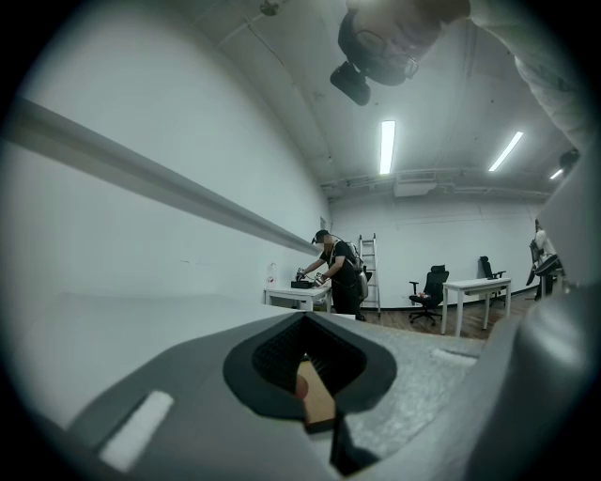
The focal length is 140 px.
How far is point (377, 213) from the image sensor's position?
3285mm

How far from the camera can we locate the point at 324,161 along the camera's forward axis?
8.221ft

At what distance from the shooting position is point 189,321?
41.6 centimetres

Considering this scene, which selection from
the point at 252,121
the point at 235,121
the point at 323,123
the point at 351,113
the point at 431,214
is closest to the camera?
the point at 235,121

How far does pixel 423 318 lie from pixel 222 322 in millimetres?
3129

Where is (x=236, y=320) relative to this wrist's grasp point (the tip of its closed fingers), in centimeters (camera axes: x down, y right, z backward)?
(27.8, -27.8, -40.5)

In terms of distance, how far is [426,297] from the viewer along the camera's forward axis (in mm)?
1881

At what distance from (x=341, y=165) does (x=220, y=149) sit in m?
2.608

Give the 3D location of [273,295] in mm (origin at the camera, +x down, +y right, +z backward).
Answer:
(548, -275, -1367)

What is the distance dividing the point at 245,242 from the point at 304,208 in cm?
128.5

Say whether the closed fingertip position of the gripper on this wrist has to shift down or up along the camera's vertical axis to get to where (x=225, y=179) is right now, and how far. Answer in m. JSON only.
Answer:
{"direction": "up", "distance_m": 0.519}

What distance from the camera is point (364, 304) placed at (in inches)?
113.17

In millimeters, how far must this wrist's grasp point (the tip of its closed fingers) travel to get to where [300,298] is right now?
1224

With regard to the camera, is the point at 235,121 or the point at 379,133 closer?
the point at 235,121

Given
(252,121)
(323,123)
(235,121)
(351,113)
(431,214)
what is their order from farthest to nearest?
(431,214) → (323,123) → (351,113) → (252,121) → (235,121)

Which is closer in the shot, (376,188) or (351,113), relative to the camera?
(351,113)

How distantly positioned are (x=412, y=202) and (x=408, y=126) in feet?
6.231

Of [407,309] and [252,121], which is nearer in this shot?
[252,121]

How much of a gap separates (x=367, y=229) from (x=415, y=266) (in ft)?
4.719

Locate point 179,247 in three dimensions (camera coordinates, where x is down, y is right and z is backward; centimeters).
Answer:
(3.9, -76.4, -73.4)

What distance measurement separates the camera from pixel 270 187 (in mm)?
1469

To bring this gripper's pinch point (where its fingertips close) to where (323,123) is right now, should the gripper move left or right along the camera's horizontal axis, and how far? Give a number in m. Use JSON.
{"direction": "right", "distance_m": 0.357}

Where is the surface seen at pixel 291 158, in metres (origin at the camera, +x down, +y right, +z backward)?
(-1.273, -0.143, -1.980)

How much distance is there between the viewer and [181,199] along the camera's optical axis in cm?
75.3

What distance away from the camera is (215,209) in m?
0.995

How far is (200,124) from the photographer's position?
707 millimetres

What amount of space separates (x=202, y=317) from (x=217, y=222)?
0.739 metres
